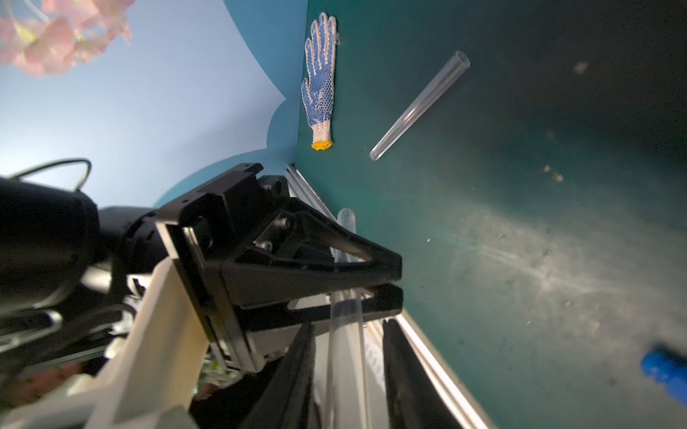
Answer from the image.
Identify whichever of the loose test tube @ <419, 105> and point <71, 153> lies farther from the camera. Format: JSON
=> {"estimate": "point <71, 153>"}
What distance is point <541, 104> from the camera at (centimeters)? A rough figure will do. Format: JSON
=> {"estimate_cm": 16}
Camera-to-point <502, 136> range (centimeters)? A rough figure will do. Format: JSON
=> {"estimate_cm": 18}
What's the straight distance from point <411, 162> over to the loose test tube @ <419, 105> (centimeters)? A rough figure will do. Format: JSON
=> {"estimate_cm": 6}
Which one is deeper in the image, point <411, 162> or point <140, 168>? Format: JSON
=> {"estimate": "point <140, 168>"}
